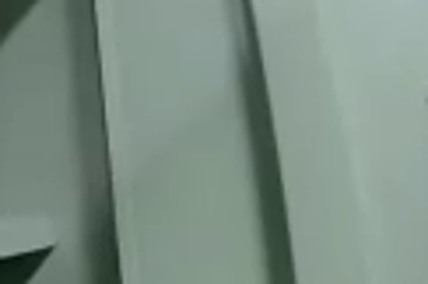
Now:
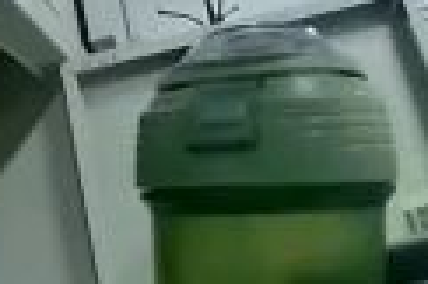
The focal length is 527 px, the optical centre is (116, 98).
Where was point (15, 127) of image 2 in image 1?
out of view
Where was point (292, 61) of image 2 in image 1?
moved
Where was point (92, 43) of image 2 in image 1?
out of view
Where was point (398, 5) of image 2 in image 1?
out of view
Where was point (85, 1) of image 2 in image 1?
out of view
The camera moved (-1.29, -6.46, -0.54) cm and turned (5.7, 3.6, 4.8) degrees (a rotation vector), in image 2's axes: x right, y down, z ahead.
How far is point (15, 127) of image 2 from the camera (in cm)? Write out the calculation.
Match in image 1: out of view, so can't triangulate
Estimated depth ≈ 39.1 cm
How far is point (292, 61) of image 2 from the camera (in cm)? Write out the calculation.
Match in image 1: it moved, so can't triangulate
Estimated depth ≈ 14.9 cm
